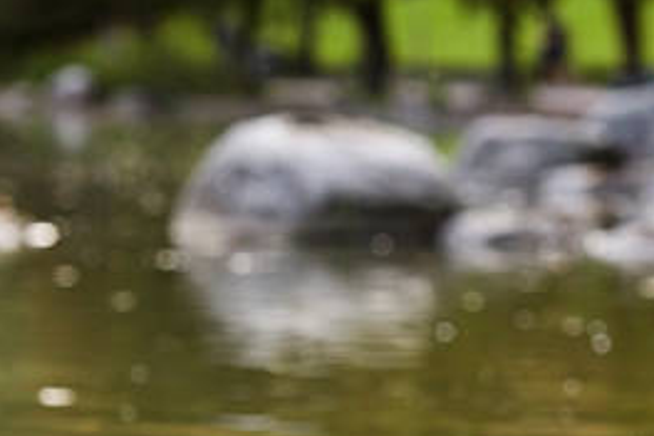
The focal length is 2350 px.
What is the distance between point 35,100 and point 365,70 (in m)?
11.1

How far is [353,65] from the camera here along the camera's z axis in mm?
78488

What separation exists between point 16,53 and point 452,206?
1980 inches

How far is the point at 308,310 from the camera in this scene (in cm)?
1837

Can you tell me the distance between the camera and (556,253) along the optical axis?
24.6 metres

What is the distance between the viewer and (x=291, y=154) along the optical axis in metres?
25.9

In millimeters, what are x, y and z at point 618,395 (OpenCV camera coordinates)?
(1700, 1034, 13668)

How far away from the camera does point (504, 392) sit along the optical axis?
13711mm

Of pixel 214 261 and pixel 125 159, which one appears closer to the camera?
pixel 214 261

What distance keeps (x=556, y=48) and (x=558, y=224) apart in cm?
3629

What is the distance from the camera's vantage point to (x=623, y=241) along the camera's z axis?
25.0 m

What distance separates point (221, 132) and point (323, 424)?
128 ft

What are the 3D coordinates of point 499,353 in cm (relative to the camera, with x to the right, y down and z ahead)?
(115, 91, 1573)

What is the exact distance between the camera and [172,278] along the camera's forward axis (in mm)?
21041

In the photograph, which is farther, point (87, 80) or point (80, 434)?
point (87, 80)

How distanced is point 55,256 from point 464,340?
765 centimetres

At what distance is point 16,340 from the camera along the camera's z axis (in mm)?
15948

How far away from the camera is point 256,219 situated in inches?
1012

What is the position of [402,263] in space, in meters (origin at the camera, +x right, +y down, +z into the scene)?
(0.74, 0.45, 23.00)

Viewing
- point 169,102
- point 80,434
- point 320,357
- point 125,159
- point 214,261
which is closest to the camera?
point 80,434

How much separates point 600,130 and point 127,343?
21717 millimetres

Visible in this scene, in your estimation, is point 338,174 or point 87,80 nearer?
point 338,174

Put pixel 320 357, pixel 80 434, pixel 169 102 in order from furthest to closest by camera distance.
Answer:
pixel 169 102
pixel 320 357
pixel 80 434
